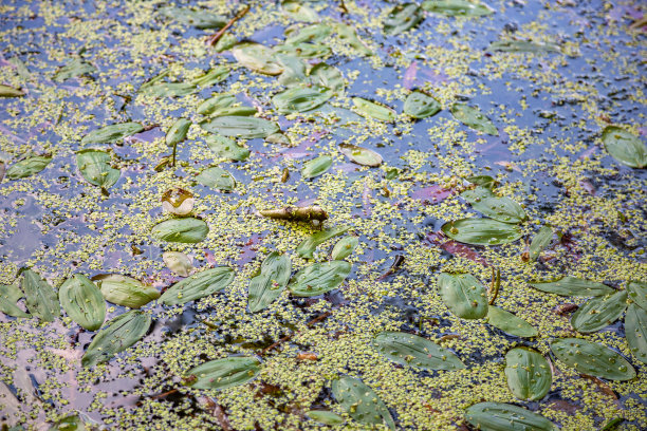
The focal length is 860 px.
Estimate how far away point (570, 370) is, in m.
0.739
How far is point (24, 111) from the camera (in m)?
0.919
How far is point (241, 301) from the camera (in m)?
0.764
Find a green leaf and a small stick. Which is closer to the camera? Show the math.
Green leaf: at (416, 351), depth ≈ 73.8 cm
Small stick: at (227, 26), depth ≈ 103.1 cm
Compare the depths: 73.8 < 103.1
Closer: green leaf
